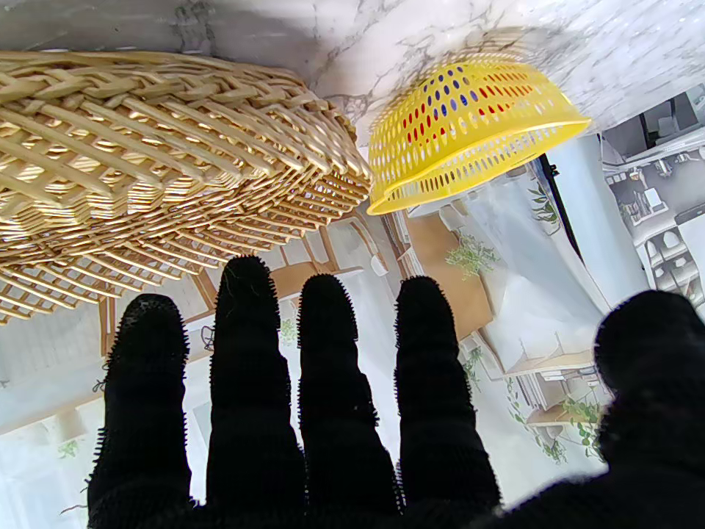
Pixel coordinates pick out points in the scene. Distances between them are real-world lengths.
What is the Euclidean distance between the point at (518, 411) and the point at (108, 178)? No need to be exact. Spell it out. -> forty-four inches
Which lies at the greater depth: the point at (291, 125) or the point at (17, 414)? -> the point at (17, 414)
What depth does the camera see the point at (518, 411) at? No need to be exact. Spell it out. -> forty-one inches
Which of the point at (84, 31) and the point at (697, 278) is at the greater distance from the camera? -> the point at (697, 278)
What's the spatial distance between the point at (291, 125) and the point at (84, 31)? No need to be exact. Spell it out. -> three inches
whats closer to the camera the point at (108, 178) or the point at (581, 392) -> the point at (108, 178)
